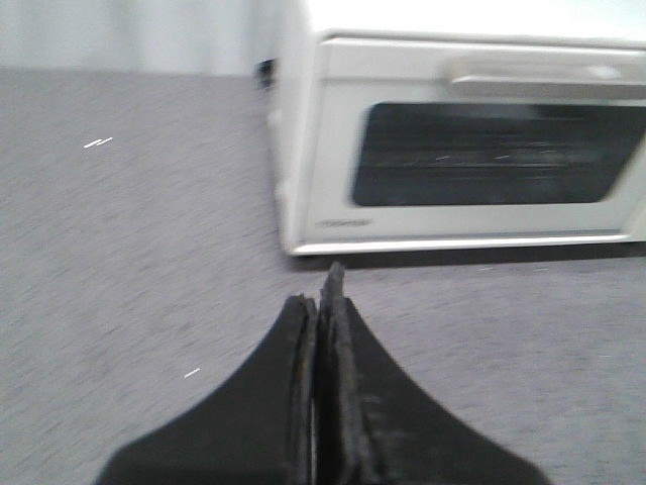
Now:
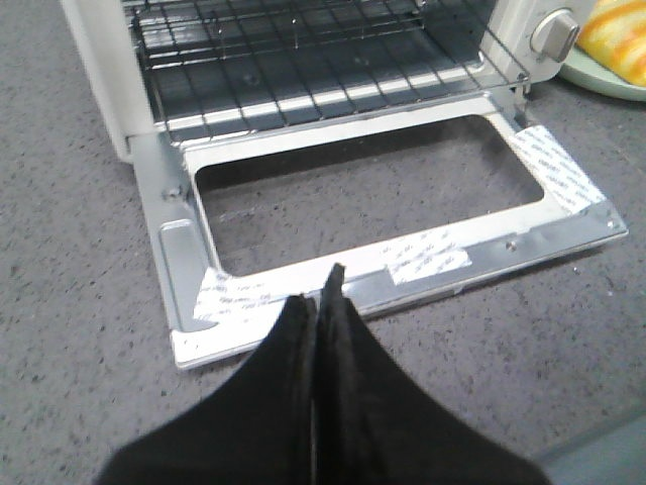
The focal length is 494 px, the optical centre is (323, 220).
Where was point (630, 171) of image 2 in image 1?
out of view
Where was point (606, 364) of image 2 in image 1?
out of view
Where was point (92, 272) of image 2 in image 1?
[249, 339]
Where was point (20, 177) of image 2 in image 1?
[200, 250]
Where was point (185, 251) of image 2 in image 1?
hidden
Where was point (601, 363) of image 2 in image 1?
out of view
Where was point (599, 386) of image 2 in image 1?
out of view
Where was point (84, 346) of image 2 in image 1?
hidden
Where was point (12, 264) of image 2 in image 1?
[187, 320]
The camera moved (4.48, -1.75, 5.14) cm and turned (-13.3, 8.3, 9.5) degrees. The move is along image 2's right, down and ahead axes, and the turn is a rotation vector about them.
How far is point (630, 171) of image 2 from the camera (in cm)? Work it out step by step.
In image 1: out of view, so can't triangulate
Depth by eye: about 40.4 cm
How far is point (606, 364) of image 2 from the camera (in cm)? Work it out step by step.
In image 1: out of view, so can't triangulate
Depth by eye: about 29.6 cm
